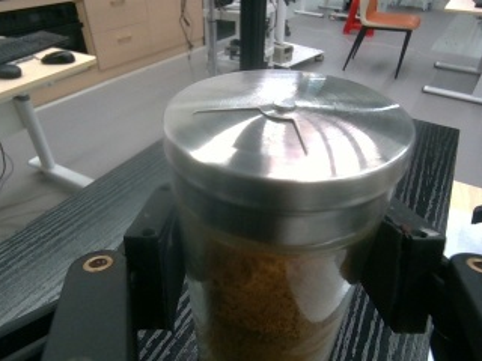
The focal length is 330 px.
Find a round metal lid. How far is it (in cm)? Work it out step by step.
Location: (289, 140)
Edge pixels: (166, 140), (413, 140)
Size in the image = 413 - 166 = 247 px
Physical size ≈ 4.7 cm
Distance from the camera = focal length · physical size / size in the image = 330 · 4.7 / 247 = 6.3 cm
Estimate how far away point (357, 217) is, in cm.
6.0
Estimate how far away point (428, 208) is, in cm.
19.3
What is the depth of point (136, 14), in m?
2.654
